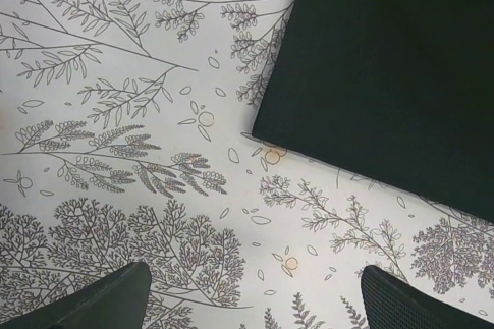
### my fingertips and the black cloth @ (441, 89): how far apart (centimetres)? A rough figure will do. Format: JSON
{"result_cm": 17}

